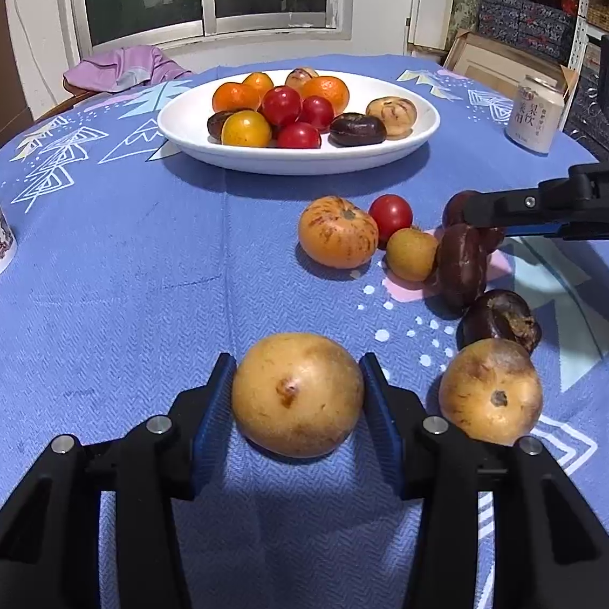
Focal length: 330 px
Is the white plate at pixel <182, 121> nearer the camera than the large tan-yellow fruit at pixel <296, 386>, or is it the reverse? the large tan-yellow fruit
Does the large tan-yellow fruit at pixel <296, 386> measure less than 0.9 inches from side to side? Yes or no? no
